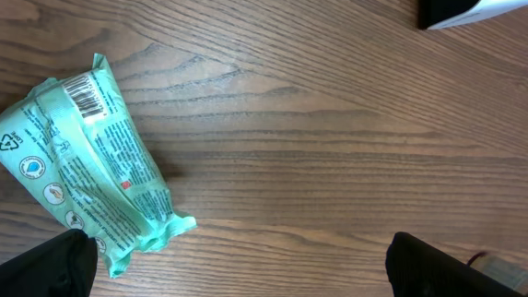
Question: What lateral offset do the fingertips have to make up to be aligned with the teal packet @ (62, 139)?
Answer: Left by 9.5 cm.

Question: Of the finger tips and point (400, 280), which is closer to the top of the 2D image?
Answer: The finger tips.

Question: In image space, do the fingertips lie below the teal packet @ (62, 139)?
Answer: Yes.

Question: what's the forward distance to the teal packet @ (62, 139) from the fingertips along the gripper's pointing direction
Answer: 7.8 cm.

